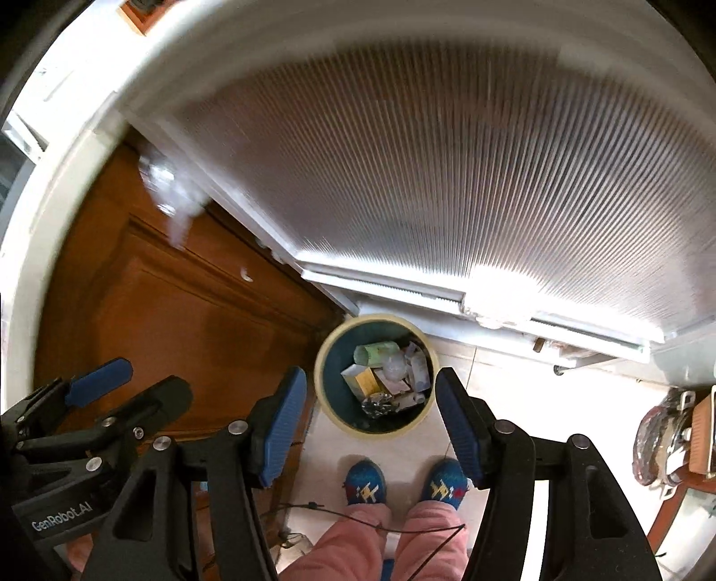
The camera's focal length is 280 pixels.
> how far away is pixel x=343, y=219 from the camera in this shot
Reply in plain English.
Depth: 246 mm.
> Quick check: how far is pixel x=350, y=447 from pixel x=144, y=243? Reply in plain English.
678 mm
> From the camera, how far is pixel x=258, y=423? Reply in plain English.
I'd estimate 80 mm.
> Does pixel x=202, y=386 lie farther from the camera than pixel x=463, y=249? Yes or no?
yes
